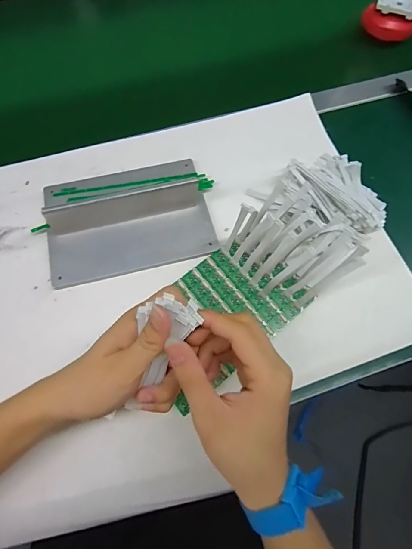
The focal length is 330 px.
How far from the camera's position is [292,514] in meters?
0.255

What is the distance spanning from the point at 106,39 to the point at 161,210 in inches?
19.51

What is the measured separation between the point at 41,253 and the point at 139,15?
0.558 metres

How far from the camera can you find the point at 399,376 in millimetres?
778

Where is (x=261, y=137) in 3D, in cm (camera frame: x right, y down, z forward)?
(8.0, -20.0, 47.0)

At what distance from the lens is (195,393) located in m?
0.252

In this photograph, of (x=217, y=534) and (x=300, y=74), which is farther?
(x=300, y=74)

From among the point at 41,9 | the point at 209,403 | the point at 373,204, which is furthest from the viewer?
the point at 41,9

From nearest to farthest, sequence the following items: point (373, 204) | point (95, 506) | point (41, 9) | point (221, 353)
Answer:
point (221, 353)
point (95, 506)
point (373, 204)
point (41, 9)

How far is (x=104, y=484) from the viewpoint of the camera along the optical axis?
354 millimetres

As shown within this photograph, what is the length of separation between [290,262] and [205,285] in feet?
0.314

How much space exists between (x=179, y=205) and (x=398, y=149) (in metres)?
0.382

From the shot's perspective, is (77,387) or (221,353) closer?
(77,387)

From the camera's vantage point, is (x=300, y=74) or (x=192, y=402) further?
(x=300, y=74)

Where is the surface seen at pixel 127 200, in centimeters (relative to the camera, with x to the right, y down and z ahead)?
(-9.6, -9.0, 39.0)

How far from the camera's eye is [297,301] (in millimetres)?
377

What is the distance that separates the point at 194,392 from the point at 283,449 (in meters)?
0.086

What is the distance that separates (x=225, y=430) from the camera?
0.252 m

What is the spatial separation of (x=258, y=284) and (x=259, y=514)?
0.651 feet

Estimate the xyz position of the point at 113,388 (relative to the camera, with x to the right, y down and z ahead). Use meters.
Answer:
(-0.068, 0.081, 0.250)

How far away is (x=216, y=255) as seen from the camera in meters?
0.391

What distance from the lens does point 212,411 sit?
252 millimetres

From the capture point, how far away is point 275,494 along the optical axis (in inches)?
10.25
